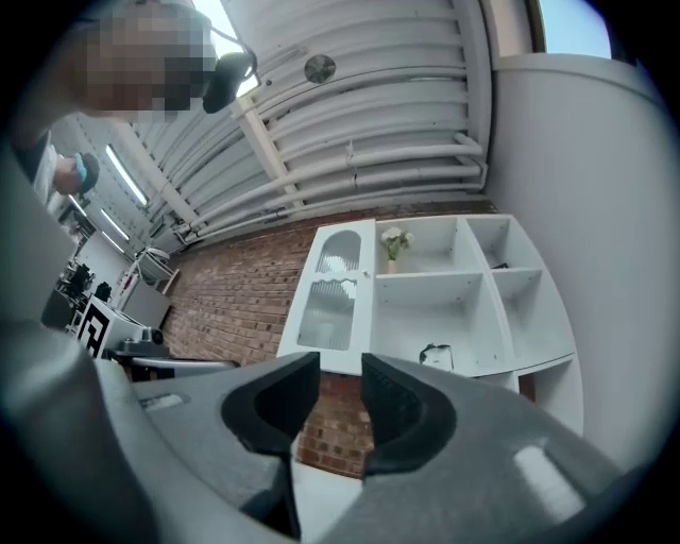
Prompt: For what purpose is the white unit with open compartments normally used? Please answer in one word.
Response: Storage

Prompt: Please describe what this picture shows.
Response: The picture shows a wide-angle view past dark gripper jaws of a room with a white cabinet holding flowers in a small vase, a brick surface, white overhead pipes, and people at the left, one of whom has a pixelated face.

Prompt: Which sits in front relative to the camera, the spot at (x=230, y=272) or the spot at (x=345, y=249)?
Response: spot at (x=345, y=249)

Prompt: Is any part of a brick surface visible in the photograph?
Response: Yes, a reddish-brown brick surface is visible.

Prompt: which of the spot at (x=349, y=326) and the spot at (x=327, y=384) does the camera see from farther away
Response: spot at (x=327, y=384)

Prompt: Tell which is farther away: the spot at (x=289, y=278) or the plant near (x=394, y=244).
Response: spot at (x=289, y=278)

